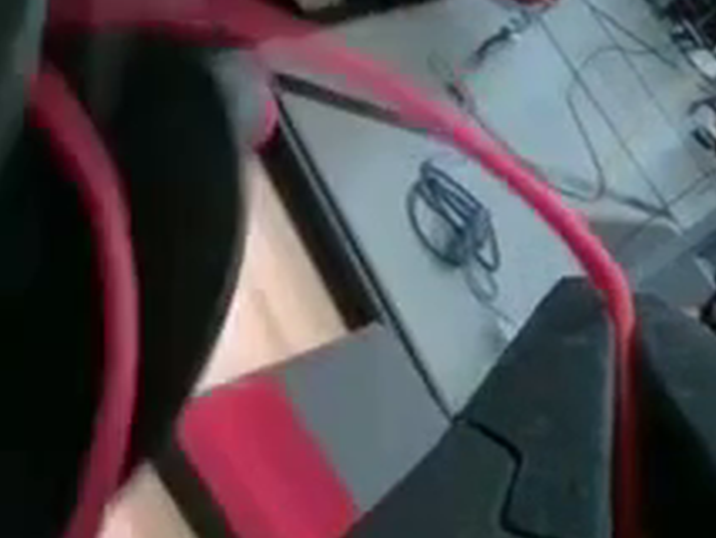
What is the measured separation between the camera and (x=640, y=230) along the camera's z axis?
3.929m

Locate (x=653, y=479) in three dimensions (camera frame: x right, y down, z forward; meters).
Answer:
(0.023, 0.016, 0.085)

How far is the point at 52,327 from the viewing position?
10.3 cm

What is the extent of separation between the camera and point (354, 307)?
55.6 cm

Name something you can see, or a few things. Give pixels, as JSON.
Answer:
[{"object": "red cord", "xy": [610, 284]}]

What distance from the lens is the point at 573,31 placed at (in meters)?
4.923

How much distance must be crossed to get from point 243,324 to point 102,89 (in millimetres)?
388

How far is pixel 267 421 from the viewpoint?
387mm

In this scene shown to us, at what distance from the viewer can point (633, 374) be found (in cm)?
8.7

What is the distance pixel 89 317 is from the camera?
10.3 centimetres

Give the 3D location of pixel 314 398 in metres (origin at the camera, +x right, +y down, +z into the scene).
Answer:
(-0.013, 0.044, 0.395)

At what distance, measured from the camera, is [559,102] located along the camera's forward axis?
4.489 meters

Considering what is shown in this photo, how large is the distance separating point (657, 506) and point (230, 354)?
1.297 ft

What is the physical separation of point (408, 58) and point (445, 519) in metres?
3.403
